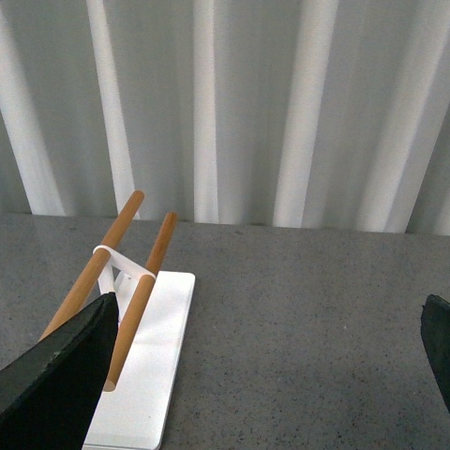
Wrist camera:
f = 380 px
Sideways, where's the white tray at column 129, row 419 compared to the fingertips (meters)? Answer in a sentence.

The off-center distance of the white tray from the gripper centerline is 0.107 metres to the left.

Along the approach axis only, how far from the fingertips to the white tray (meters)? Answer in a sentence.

Moving straight along its axis, the tool tip reaches the level of the white tray after 0.141 metres.

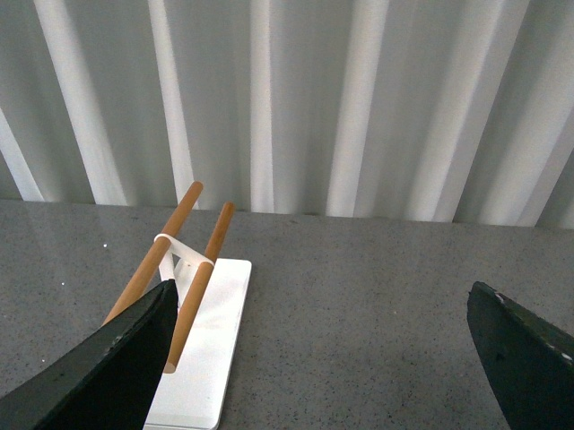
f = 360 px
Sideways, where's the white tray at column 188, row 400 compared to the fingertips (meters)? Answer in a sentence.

The off-center distance of the white tray from the gripper centerline is 0.107 metres to the left.

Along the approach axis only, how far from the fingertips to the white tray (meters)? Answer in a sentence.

Moving straight along its axis, the tool tip reaches the level of the white tray after 0.142 metres.

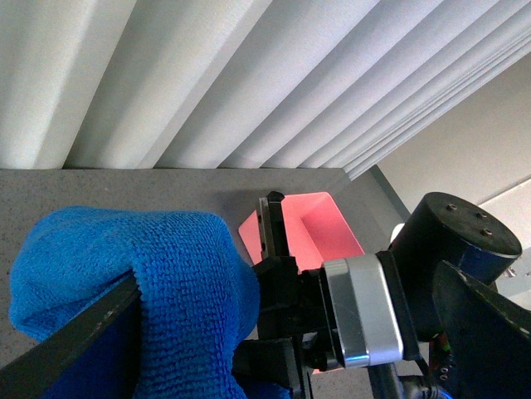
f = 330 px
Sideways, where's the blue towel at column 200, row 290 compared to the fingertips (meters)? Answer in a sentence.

The off-center distance of the blue towel from the gripper centerline is 0.027 metres to the left.

